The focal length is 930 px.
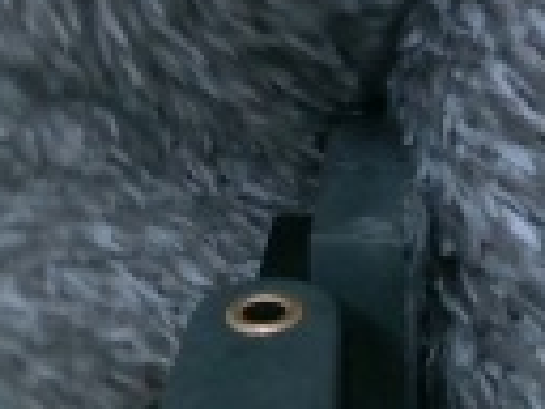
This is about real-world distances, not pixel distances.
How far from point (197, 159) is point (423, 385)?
0.113 ft

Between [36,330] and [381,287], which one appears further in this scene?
[36,330]

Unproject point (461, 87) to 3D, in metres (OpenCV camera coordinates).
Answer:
(0.018, -0.011, 0.084)

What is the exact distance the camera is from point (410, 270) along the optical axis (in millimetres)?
77

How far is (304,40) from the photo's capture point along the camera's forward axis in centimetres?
9.2

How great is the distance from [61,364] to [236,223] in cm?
2.3

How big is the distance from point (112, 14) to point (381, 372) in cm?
4.3

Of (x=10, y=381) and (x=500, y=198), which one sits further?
(x=10, y=381)

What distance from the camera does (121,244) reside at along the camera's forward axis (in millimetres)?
101

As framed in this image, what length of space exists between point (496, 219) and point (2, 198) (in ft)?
0.167

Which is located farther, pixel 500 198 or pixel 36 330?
pixel 36 330

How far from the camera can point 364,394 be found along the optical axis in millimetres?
79

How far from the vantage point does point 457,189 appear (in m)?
0.083

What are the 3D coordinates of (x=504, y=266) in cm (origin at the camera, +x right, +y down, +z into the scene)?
(2.1, 0.5, 8.1)

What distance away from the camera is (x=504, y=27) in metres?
0.082

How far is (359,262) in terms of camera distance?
76mm

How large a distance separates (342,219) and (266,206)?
2.7cm

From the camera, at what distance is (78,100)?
9.8 centimetres

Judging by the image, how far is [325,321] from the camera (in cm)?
7.1

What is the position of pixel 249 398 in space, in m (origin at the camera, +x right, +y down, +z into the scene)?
(-0.001, 0.013, 0.064)

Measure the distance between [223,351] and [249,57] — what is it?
0.115ft
